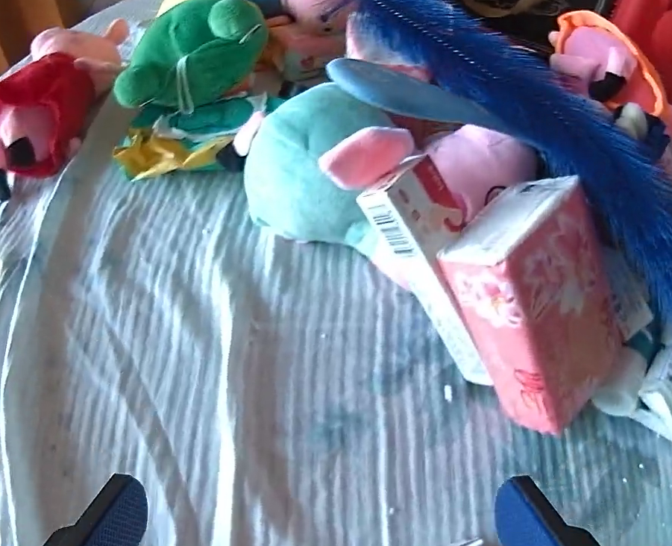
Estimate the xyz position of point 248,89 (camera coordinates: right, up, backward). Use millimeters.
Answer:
(-83, 183, -424)

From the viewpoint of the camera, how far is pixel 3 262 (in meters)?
0.307

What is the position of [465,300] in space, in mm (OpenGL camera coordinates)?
(64, -13, -223)

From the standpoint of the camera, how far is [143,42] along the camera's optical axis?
0.333m

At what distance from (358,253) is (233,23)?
199 mm

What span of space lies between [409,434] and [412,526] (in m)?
0.055

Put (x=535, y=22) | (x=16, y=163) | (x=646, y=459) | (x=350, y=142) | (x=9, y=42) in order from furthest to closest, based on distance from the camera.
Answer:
(x=9, y=42)
(x=535, y=22)
(x=16, y=163)
(x=646, y=459)
(x=350, y=142)

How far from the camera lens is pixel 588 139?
23.1 centimetres

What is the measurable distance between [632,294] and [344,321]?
0.633 ft

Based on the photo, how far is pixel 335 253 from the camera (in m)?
0.326

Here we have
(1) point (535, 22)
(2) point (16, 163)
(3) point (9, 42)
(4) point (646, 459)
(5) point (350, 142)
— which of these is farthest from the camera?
(3) point (9, 42)

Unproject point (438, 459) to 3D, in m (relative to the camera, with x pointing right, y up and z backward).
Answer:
(0.060, -0.106, -0.246)

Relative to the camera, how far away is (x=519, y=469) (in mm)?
243

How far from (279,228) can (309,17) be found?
0.255 metres

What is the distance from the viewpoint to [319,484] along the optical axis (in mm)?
236

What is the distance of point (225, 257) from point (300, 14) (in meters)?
0.279

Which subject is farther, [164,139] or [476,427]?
[164,139]

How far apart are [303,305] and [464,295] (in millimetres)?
116

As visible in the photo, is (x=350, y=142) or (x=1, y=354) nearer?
(x=350, y=142)

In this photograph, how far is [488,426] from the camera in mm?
259

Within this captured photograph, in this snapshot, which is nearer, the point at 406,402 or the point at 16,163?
the point at 406,402

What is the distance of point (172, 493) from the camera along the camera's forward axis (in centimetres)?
22.6

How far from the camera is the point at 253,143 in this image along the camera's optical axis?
0.939 feet
